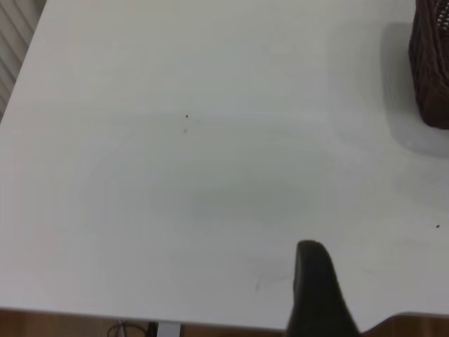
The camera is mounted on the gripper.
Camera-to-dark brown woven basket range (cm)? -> 45
